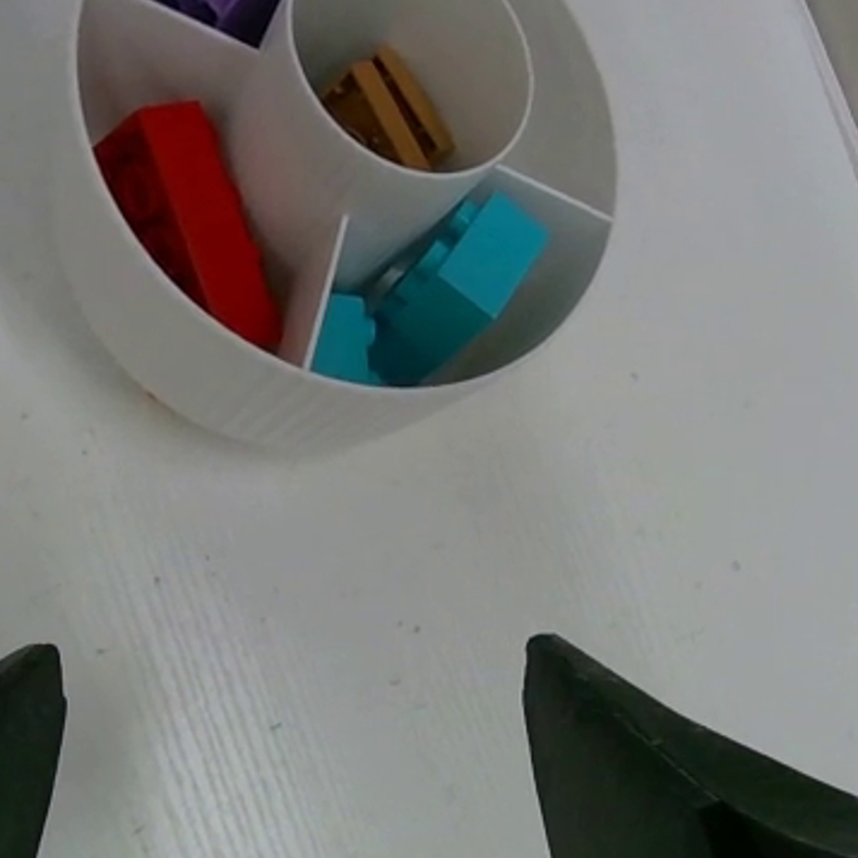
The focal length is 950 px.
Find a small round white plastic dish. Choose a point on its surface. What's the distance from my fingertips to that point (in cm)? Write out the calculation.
Where the fingertips would meet: pixel (293, 663), depth ≈ 14.9 cm
Small round white plastic dish: pixel (510, 123), depth ≈ 22.8 cm
Forward = object depth - fingertip depth = 22.8 - 14.9 = 7.9 cm
Right of the fingertips ≈ 4.9 cm
Down from the fingertips ≈ -12.0 cm
Distance = sqrt(forward^2 + right^2 + down^2) = sqrt(7.9^2 + 4.9^2 + (-12.0)^2) = 15.2 cm
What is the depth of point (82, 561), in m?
0.291
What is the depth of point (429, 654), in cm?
32.7
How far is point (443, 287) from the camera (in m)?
0.240
